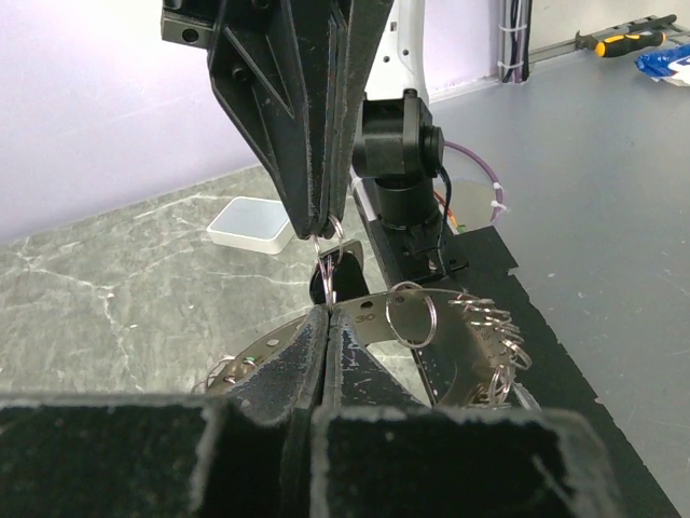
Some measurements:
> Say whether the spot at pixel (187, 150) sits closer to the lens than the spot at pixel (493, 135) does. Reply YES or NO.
NO
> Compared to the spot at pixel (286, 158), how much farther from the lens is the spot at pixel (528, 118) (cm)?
Around 47.6 cm
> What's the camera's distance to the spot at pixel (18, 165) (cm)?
Around 69.3 cm
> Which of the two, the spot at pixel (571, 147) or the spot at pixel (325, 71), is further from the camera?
The spot at pixel (571, 147)
